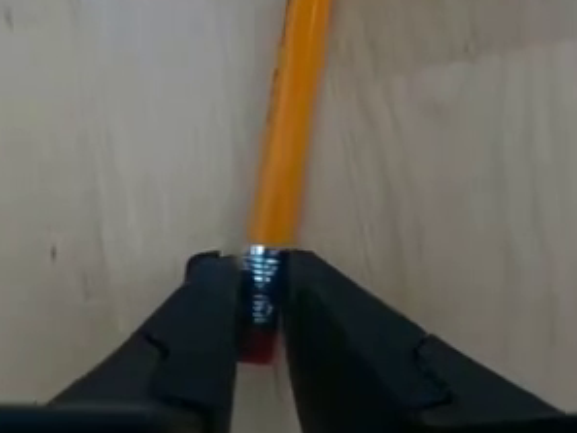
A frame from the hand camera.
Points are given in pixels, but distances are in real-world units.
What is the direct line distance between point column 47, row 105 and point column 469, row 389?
81 mm
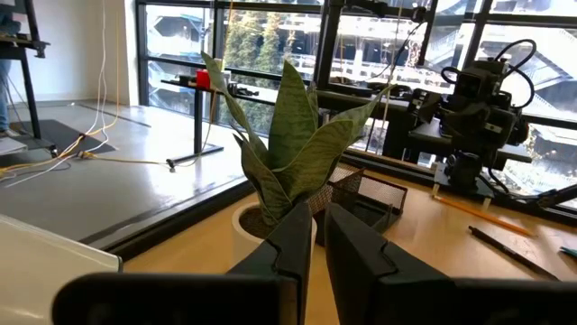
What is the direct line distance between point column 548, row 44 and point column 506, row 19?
367 mm
